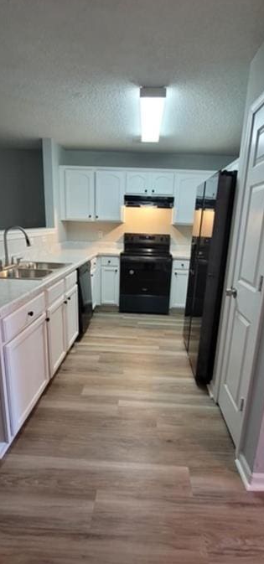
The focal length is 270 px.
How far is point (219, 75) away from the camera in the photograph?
1960 mm

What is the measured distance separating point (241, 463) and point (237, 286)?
3.43 ft

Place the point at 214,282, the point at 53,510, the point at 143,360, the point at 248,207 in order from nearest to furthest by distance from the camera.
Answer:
the point at 53,510
the point at 248,207
the point at 214,282
the point at 143,360

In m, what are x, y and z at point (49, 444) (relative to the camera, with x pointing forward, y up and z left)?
(1.72, -1.02, 0.52)

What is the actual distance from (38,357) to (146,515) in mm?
1170

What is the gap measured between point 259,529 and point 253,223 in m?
1.54

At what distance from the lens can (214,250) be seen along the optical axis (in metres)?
2.07

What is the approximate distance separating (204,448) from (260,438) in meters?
0.46

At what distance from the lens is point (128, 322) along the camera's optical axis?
3.77 metres

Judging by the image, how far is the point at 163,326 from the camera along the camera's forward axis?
3.67 metres

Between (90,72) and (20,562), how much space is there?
2.81 m

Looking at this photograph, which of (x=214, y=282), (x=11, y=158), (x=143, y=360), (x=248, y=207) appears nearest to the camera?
(x=248, y=207)

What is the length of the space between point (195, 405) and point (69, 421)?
960 mm

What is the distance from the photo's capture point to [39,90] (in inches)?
91.2

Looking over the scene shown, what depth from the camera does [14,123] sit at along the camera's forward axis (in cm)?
316

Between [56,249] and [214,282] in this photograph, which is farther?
[56,249]

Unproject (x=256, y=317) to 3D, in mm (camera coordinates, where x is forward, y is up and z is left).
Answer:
(1440, -187, -660)

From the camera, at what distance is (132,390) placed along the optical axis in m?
2.27

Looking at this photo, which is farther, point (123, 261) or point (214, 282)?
point (123, 261)

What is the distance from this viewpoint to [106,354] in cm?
286

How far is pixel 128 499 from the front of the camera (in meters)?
1.39

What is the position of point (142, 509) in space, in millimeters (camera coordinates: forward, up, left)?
(1353, -1133, -55)

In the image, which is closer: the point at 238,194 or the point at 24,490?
the point at 24,490
